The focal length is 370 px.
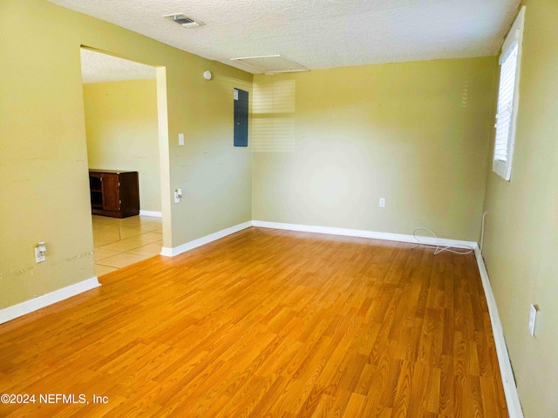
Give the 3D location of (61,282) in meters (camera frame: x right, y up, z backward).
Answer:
(-1.65, -0.56, -2.78)

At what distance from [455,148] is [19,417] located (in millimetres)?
4425

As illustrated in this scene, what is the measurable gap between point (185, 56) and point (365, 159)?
96.2 inches

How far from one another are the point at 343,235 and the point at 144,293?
279 centimetres

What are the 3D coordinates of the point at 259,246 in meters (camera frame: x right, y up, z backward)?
(-0.23, -0.44, -4.38)

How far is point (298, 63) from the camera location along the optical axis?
4.36m

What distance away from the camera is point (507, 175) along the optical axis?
7.95 ft

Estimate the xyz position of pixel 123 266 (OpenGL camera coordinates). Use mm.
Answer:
(-1505, -561, -3539)

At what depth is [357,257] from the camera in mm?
3963

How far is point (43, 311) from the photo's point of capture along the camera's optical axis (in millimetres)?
2582

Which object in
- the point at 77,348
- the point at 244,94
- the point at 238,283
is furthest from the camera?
the point at 244,94

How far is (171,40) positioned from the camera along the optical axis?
11.4 feet

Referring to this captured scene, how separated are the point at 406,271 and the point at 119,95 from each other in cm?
524

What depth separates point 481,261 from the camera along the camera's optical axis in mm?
3604

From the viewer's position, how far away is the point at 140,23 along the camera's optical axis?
3012 millimetres

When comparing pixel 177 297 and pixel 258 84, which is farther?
pixel 258 84

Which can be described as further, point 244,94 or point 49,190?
point 244,94

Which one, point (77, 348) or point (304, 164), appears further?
point (304, 164)

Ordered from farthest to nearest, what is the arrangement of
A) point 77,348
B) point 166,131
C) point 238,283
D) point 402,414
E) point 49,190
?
point 166,131 → point 238,283 → point 49,190 → point 77,348 → point 402,414

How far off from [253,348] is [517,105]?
2.24 m

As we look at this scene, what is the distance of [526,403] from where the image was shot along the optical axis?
4.76ft

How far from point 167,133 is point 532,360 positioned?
3418 mm

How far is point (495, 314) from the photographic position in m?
2.44
